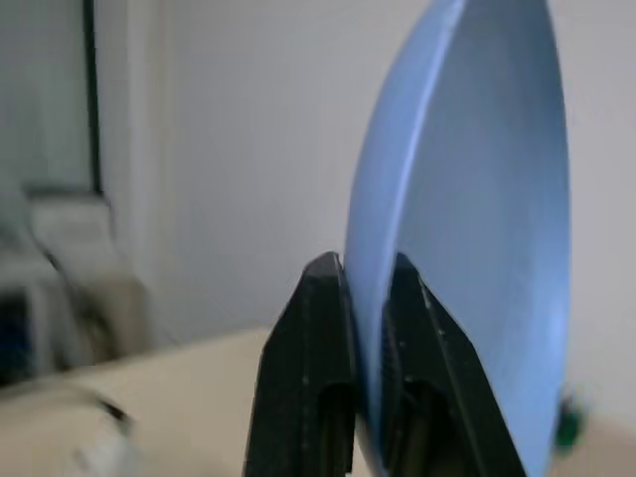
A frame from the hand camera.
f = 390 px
Comparing how far the point at 382,387 and the point at 552,272 are from the camera, the farther is the point at 552,272.
In camera coordinates, the point at 489,388 has a depth of 61 mm.
From the viewpoint of this photo, the point at 465,350 is 63 mm away.
The point at 346,404 sits 60 mm from the camera.
From the viewpoint of this photo, the point at 563,135 is 181 mm away.
